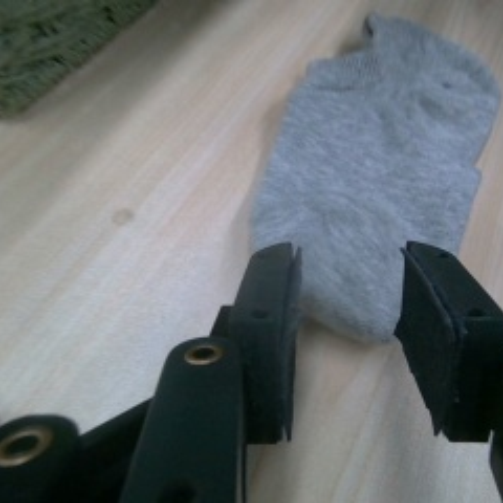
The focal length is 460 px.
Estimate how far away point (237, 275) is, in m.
0.138
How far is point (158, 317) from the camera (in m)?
0.126
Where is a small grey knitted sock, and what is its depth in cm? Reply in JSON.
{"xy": [369, 187], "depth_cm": 16.6}
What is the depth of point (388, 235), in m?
0.145
